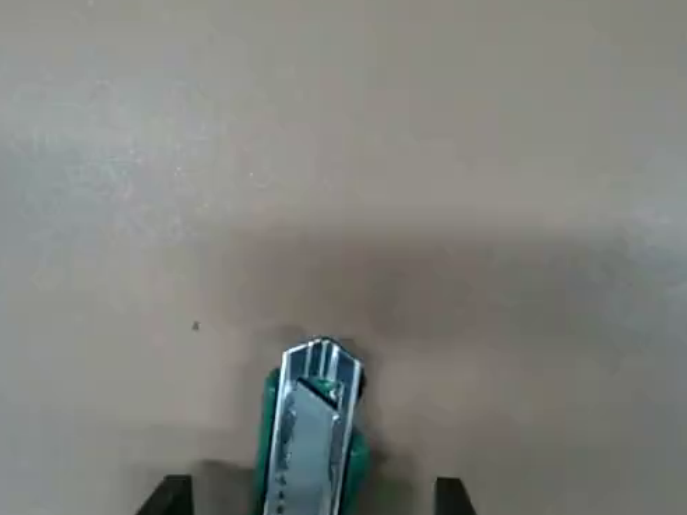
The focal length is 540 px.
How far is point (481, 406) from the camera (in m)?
0.160
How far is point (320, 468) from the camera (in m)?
0.145
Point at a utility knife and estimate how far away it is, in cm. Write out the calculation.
Location: (303, 493)
Endpoints: (255, 489), (353, 506)
Span in pixels = sqrt((353 - 255)^2 + (506 - 489)^2) = 99 px
True span: about 2.7 cm
Depth = focal length * true span / span in pixels = 540 * 2.7 / 99 = 14.7 cm
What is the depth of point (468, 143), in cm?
14.8
